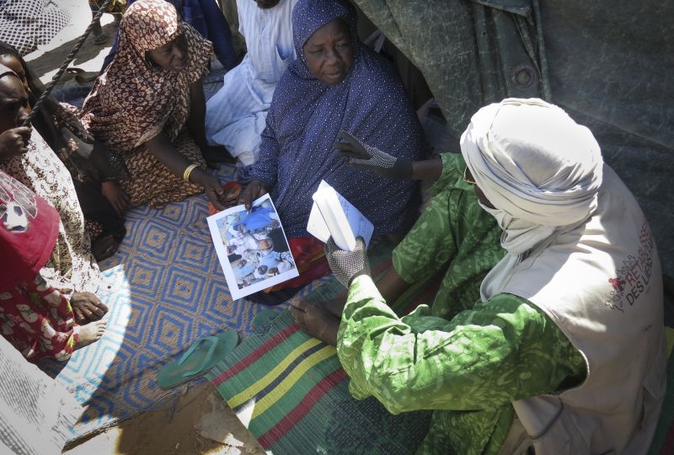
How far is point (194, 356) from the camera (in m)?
2.385
